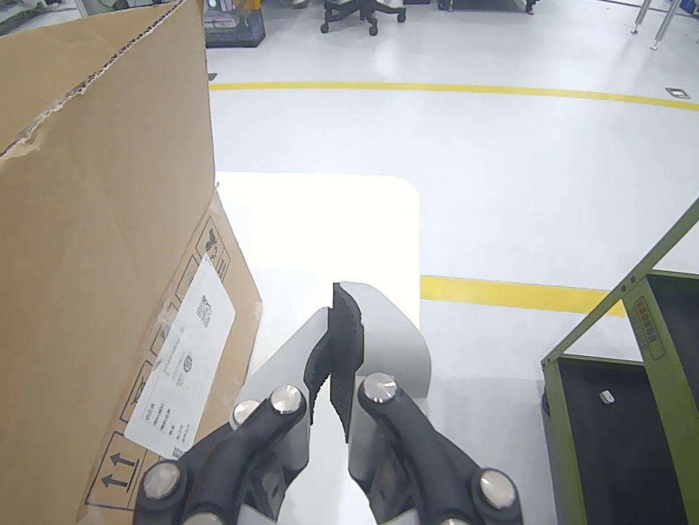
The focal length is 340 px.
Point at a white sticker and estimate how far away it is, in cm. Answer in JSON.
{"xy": [164, 420], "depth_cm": 20.8}
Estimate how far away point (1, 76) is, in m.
0.251
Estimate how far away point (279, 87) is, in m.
2.014
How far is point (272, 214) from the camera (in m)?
0.464
